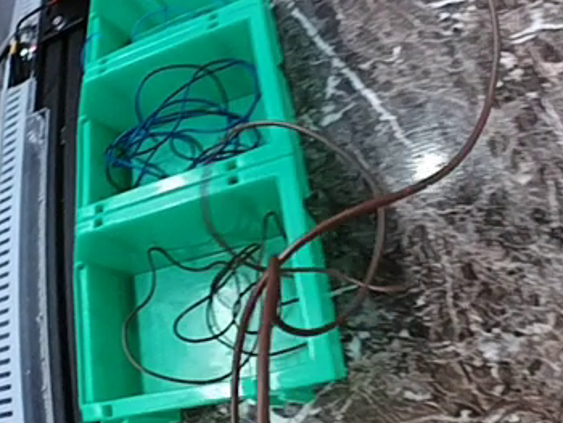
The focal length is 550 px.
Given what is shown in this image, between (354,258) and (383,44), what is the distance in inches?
6.61

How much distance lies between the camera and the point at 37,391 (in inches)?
14.78

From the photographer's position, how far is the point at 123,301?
0.371m

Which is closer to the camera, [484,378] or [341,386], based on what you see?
[484,378]

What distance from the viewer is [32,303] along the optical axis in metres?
0.408

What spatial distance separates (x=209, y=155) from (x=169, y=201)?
0.088 m

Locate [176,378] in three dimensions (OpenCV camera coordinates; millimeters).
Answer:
(-68, 110, 346)

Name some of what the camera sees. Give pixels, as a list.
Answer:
- brown cable [266,357]

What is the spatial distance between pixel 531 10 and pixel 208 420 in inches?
14.55

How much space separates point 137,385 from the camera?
353 mm

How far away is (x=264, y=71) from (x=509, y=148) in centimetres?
16.5

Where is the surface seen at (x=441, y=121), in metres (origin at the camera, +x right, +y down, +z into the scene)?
(0.109, -0.060, 0.360)

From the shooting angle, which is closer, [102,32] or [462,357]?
[462,357]

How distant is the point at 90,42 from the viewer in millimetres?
445

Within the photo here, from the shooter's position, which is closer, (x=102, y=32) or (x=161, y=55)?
(x=161, y=55)

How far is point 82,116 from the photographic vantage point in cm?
40.0

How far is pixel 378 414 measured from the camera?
0.992ft

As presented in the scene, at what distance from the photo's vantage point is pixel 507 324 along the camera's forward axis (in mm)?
297
